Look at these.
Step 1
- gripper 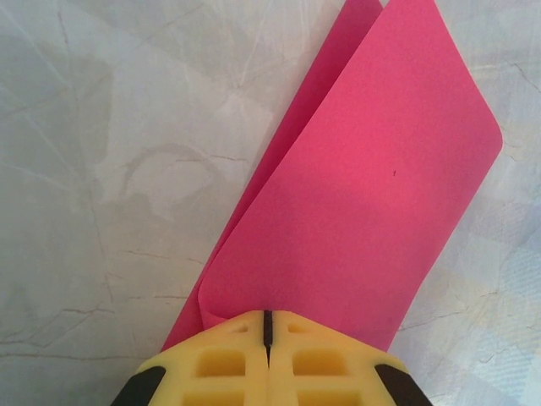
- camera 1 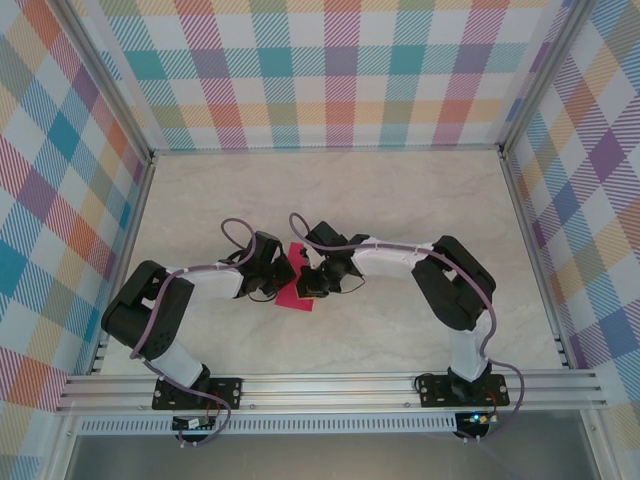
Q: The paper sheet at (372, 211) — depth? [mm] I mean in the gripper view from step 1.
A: Roughly 108 mm
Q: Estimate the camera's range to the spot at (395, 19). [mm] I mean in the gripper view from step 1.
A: Roughly 94 mm
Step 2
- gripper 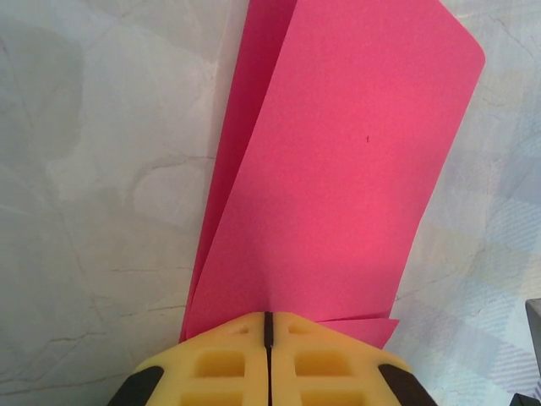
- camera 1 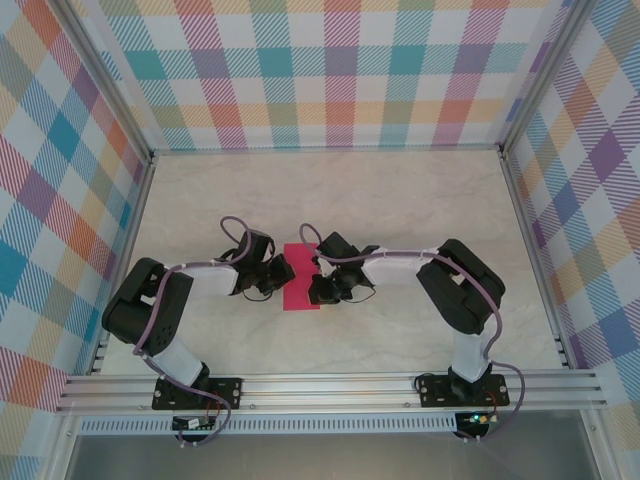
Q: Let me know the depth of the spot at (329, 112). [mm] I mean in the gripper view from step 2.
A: Roughly 88 mm
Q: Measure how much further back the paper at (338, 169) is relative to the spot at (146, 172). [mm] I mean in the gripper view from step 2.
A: Roughly 31 mm
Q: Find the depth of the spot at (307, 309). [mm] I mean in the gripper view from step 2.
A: Roughly 103 mm
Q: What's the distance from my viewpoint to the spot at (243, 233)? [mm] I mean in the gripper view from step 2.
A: Roughly 81 mm
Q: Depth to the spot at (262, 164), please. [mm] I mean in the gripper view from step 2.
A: Roughly 80 mm
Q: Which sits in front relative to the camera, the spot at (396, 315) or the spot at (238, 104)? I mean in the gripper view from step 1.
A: The spot at (238, 104)
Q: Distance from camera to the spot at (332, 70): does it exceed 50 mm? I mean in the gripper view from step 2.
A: Yes
